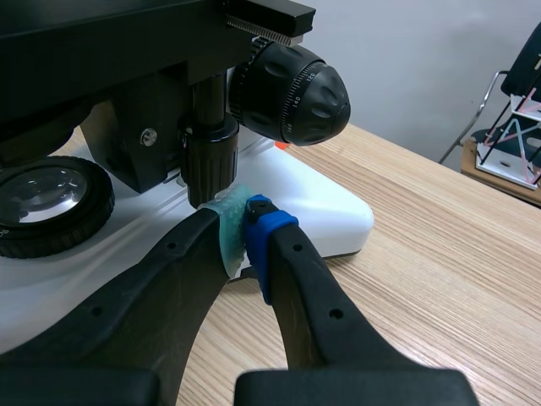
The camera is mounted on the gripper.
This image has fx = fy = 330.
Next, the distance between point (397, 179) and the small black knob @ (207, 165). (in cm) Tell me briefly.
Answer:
Roughly 26.1 centimetres.
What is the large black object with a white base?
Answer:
It looks like a microscope.
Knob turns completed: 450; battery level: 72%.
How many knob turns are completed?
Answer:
450 knob turns have been completed.
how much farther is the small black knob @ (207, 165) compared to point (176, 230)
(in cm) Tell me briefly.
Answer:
Looks like 4.8 centimetres.
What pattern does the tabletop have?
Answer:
The tabletop has a light wood grain with fine streaks.
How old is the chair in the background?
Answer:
I can't tell the chair's age from the photo.
